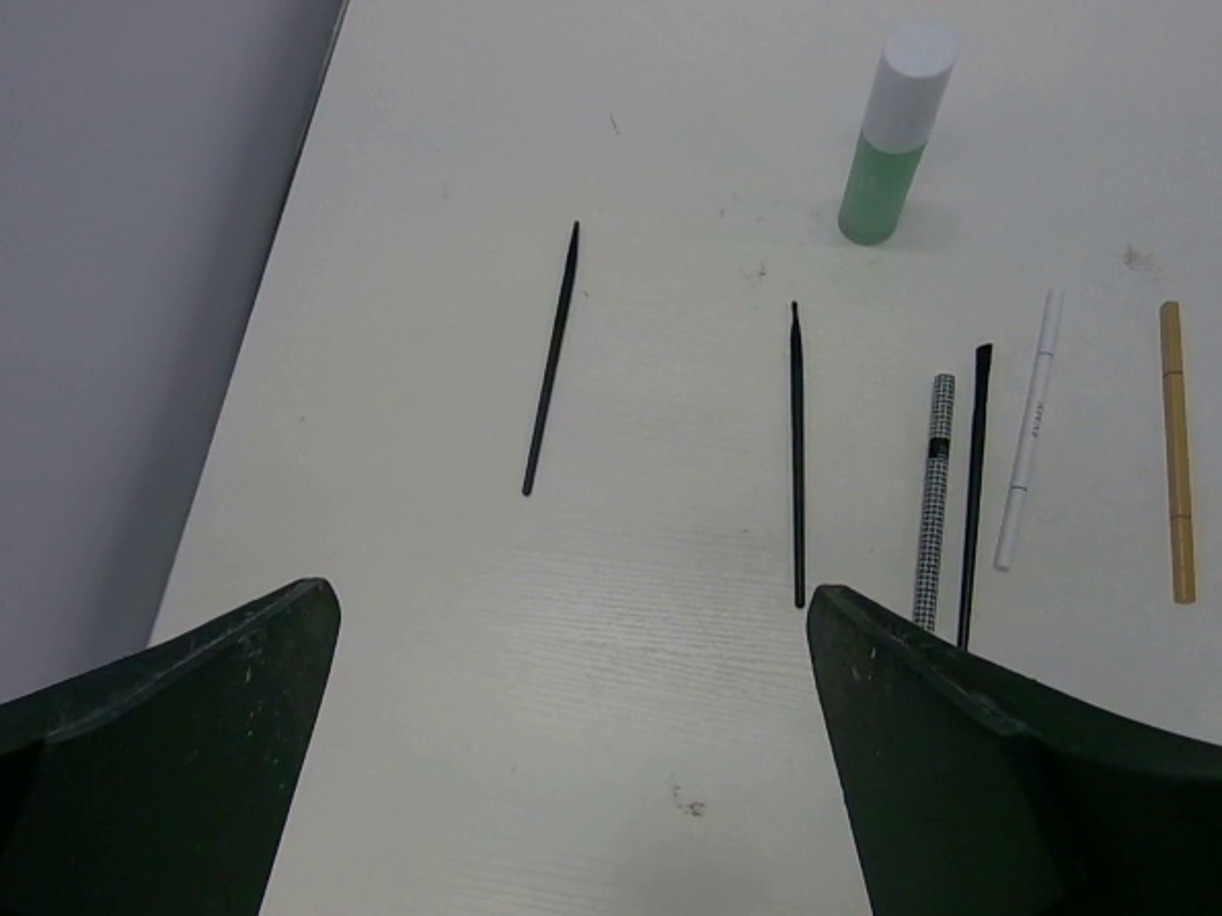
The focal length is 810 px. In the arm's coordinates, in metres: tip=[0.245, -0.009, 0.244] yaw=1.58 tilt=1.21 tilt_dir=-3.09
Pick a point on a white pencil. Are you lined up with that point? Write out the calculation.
White pencil: at (1032, 422)
Spot straight below the gripper: (644, 703)
Offset right in the picture: about 0.190 m
Offset up in the picture: about 0.131 m
Picture right, in the arm's axes = (cos(yaw), sin(yaw)) = (cos(1.58), sin(1.58)) = (-0.009, 1.000)
Picture up, in the arm's axes = (-sin(yaw), cos(yaw)) = (-1.000, -0.009)
Move = offset right * picture right + offset up * picture up = 0.190 * (-0.009, 1.000) + 0.131 * (-1.000, -0.009) = (-0.133, 0.189) m
Target = tip + move = (0.245, -0.009) + (-0.133, 0.189) = (0.112, 0.180) m
Length of the move = sqrt((-0.133)^2 + 0.189^2) = 0.231 m
Lined up (within 0.02 m)? 0.231 >= 0.02, so no
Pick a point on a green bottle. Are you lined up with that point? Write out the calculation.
Green bottle: at (919, 60)
Spot straight below the gripper: (644, 703)
Offset right in the picture: about 0.121 m
Offset up in the picture: about 0.243 m
Picture right, in the arm's axes = (cos(yaw), sin(yaw)) = (cos(1.58), sin(1.58)) = (-0.009, 1.000)
Picture up, in the arm's axes = (-sin(yaw), cos(yaw)) = (-1.000, -0.009)
Move = offset right * picture right + offset up * picture up = 0.121 * (-0.009, 1.000) + 0.243 * (-1.000, -0.009) = (-0.244, 0.119) m
Target = tip + move = (0.245, -0.009) + (-0.244, 0.119) = (0.001, 0.110) m
Length of the move = sqrt((-0.244)^2 + 0.119^2) = 0.271 m
Lined up (within 0.02 m)? 0.271 >= 0.02, so no
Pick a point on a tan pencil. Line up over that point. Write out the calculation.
Tan pencil: at (1173, 360)
Spot straight below the gripper: (644, 703)
Offset right in the picture: about 0.260 m
Offset up in the picture: about 0.161 m
Picture right, in the arm's axes = (cos(yaw), sin(yaw)) = (cos(1.58), sin(1.58)) = (-0.009, 1.000)
Picture up, in the arm's axes = (-sin(yaw), cos(yaw)) = (-1.000, -0.009)
Move = offset right * picture right + offset up * picture up = 0.260 * (-0.009, 1.000) + 0.161 * (-1.000, -0.009) = (-0.163, 0.259) m
Target = tip + move = (0.245, -0.009) + (-0.163, 0.259) = (0.082, 0.250) m
Length of the move = sqrt((-0.163)^2 + 0.259^2) = 0.306 m
Already lined up (within 0.02 m)? 0.306 >= 0.02, so no
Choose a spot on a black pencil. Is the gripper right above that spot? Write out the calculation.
Black pencil: at (571, 257)
Spot straight below the gripper: (644, 703)
Offset right in the picture: about -0.038 m
Offset up in the picture: about 0.239 m
Picture right, in the arm's axes = (cos(yaw), sin(yaw)) = (cos(1.58), sin(1.58)) = (-0.009, 1.000)
Picture up, in the arm's axes = (-sin(yaw), cos(yaw)) = (-1.000, -0.009)
Move = offset right * picture right + offset up * picture up = -0.038 * (-0.009, 1.000) + 0.239 * (-1.000, -0.009) = (-0.239, -0.040) m
Target = tip + move = (0.245, -0.009) + (-0.239, -0.040) = (0.006, -0.049) m
Length of the move = sqrt((-0.239)^2 + (-0.040)^2) = 0.242 m
Lined up (within 0.02 m)? 0.242 >= 0.02, so no
